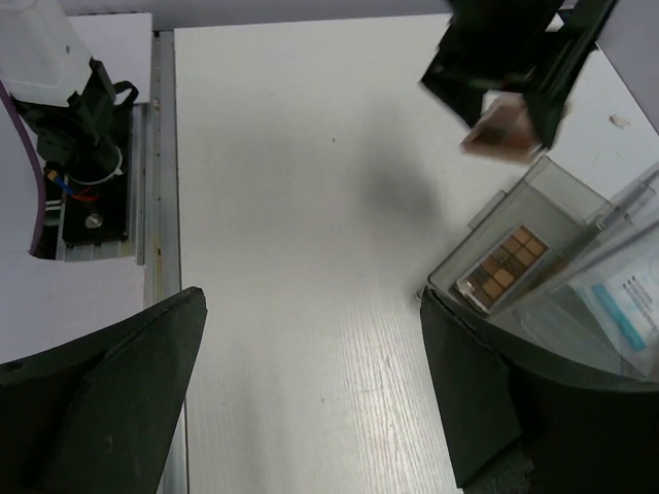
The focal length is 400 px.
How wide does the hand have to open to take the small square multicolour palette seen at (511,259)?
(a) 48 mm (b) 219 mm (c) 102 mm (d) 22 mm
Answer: a
